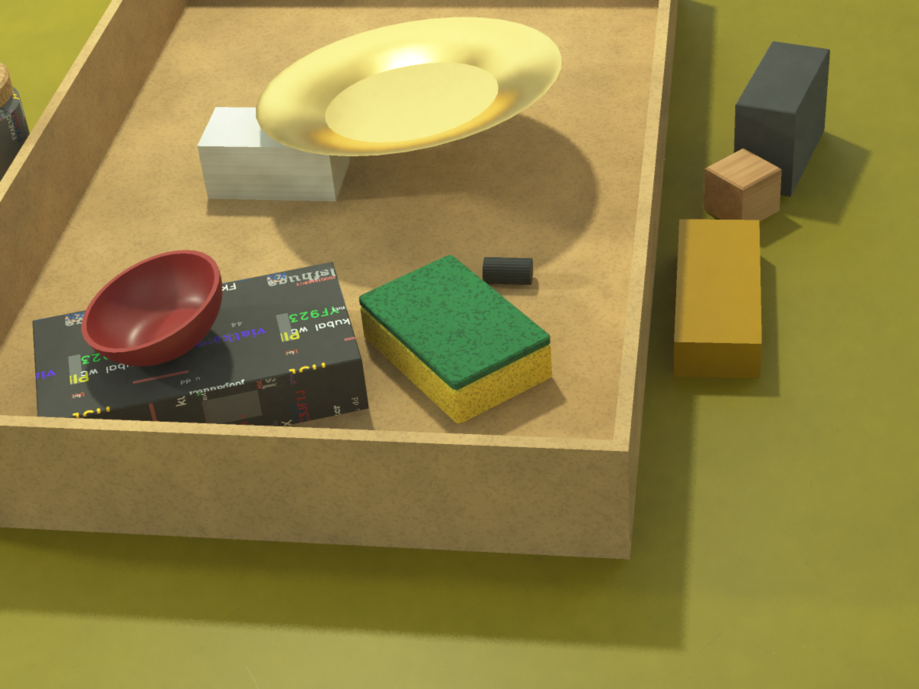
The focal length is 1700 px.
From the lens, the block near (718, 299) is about 983 millimetres away.
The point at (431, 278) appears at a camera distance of 1005 millimetres.
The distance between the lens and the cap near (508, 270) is 1036 millimetres.
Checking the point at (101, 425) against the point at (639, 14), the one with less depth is the point at (101, 425).
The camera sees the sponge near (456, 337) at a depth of 959 millimetres.
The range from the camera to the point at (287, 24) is 1328 millimetres.
